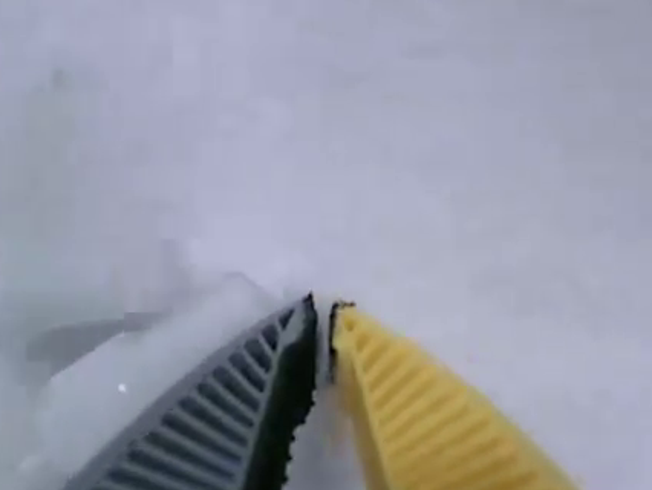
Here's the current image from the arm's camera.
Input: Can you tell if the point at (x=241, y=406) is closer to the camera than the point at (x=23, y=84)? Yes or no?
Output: Yes
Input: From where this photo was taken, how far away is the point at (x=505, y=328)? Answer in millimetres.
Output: Roughly 146mm
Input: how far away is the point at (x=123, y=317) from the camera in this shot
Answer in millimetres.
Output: Roughly 163mm
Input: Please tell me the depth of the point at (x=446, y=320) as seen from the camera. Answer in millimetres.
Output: Roughly 148mm
